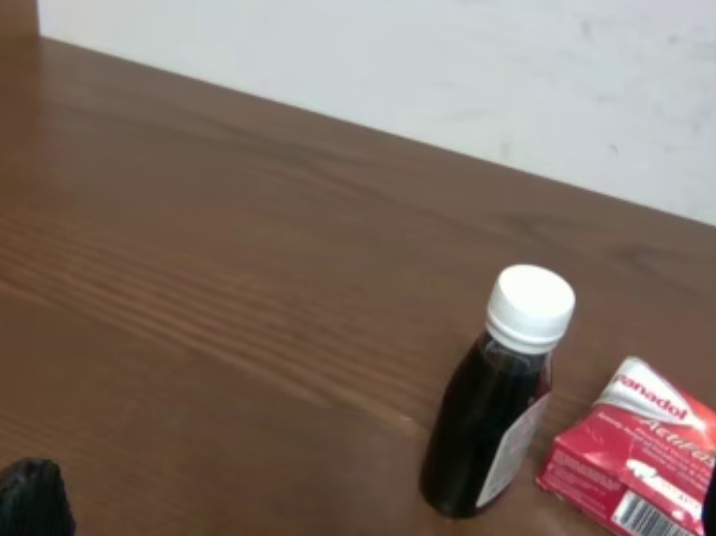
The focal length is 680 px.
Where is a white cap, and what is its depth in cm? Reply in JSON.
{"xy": [528, 311], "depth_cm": 23.9}
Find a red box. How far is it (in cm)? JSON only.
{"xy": [630, 464], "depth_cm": 28.6}
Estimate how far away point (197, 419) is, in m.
0.315
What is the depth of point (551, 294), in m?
0.245
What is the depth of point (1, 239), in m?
0.404
